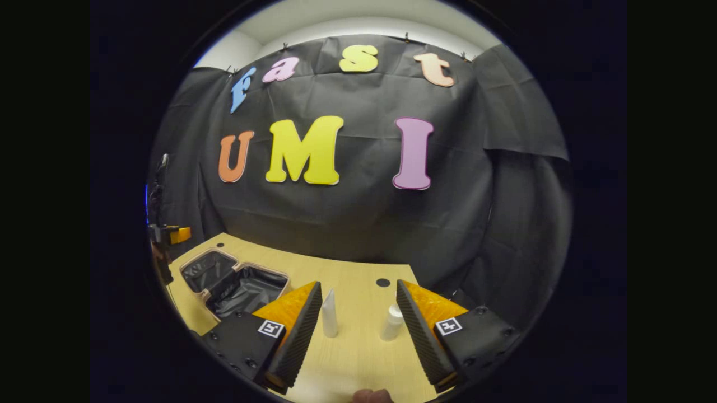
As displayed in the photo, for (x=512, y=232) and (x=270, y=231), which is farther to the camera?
(x=270, y=231)

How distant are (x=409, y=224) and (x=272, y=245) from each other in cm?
69.3

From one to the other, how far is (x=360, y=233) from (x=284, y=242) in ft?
1.27

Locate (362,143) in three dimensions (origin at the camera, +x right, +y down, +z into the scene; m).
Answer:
(0.028, -0.351, 0.699)

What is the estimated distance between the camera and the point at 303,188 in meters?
0.78

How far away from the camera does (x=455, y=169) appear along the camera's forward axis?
0.70 m

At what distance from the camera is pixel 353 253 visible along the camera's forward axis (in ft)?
2.75

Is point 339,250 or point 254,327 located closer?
point 254,327

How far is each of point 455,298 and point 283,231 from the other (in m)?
1.06

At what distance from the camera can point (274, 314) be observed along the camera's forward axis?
0.289ft

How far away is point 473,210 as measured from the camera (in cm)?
72.2

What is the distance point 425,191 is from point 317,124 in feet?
1.87

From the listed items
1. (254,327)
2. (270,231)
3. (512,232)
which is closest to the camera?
(254,327)

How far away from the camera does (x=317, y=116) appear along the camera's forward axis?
688 mm

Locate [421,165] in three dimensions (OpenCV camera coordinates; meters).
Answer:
(0.270, -0.244, 0.692)

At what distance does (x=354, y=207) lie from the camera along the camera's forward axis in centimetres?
76.9

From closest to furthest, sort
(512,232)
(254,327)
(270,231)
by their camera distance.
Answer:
1. (254,327)
2. (512,232)
3. (270,231)

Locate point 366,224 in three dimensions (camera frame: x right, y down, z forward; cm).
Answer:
(4.6, 2.7, 79.0)

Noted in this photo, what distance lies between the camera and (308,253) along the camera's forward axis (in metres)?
0.86

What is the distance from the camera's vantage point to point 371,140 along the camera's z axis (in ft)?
2.27

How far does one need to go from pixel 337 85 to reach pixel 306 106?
7.37 inches

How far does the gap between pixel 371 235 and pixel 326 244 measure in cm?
21.5

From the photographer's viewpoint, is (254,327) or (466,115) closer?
(254,327)
